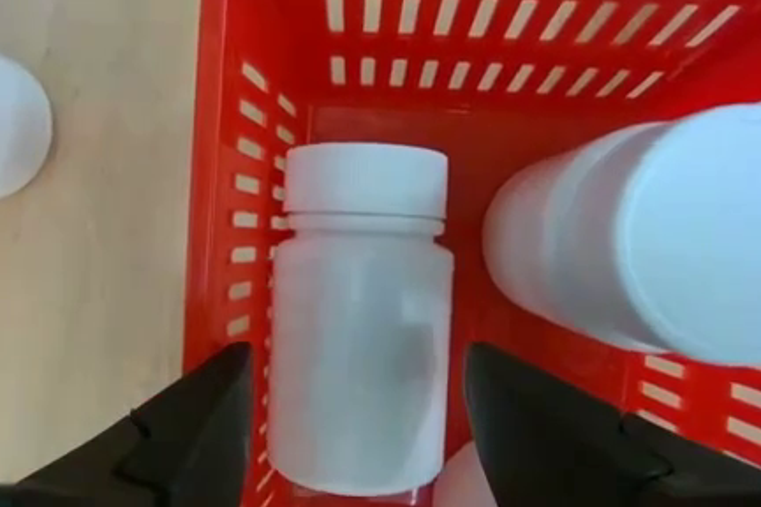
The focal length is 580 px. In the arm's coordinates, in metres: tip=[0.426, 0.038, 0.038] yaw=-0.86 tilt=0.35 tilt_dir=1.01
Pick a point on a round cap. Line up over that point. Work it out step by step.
Round cap: pixel (349, 178)
Spot straight below the gripper: (373, 366)
Gap right in the image ≈ -0.004 m
Gap up in the image ≈ 0.037 m
Image right, in the arm's axes = (cos(yaw), sin(yaw)) = (cos(-0.86), sin(-0.86)) = (0.652, -0.758)
Image up, in the arm's axes = (-sin(yaw), cos(yaw)) = (0.758, 0.652)
Move = gap right × image right + gap up × image up = -0.004 × (0.652, -0.758) + 0.037 × (0.758, 0.652) = (0.025, 0.027) m
Target = tip + move = (0.426, 0.038) + (0.025, 0.027) = (0.451, 0.065) m
Length of the move = √(0.025² + 0.027²) = 0.037 m
Already lined up (within 0.02 m)? 0.037 ≥ 0.02, so no
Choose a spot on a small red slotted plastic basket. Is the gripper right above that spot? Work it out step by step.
Small red slotted plastic basket: pixel (487, 60)
Spot straight below the gripper: (373, 366)
Gap right in the image ≈ 0.025 m
Gap up in the image ≈ 0.066 m
Image right, in the arm's axes = (cos(yaw), sin(yaw)) = (cos(-0.86), sin(-0.86)) = (0.652, -0.758)
Image up, in the arm's axes = (-sin(yaw), cos(yaw)) = (0.758, 0.652)
Move = gap right × image right + gap up × image up = 0.025 × (0.652, -0.758) + 0.066 × (0.758, 0.652) = (0.066, 0.024) m
Target = tip + move = (0.426, 0.038) + (0.066, 0.024) = (0.492, 0.062) m
Length of the move = √(0.066² + 0.024²) = 0.070 m
Lined up (within 0.02 m)? 0.070 ≥ 0.02, so no
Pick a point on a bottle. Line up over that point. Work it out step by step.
Bottle: pixel (362, 266)
Spot straight below the gripper: (373, 366)
Gap right in the image ≈ -0.001 m
Gap up in the image ≈ 0.020 m
Image right, in the arm's axes = (cos(yaw), sin(yaw)) = (cos(-0.86), sin(-0.86)) = (0.652, -0.758)
Image up, in the arm's axes = (-sin(yaw), cos(yaw)) = (0.758, 0.652)
Move = gap right × image right + gap up × image up = -0.001 × (0.652, -0.758) + 0.020 × (0.758, 0.652) = (0.015, 0.014) m
Target = tip + move = (0.426, 0.038) + (0.015, 0.014) = (0.441, 0.052) m
Length of the move = √(0.015² + 0.014²) = 0.021 m
Already lined up (within 0.02 m)? 0.021 ≥ 0.02, so no
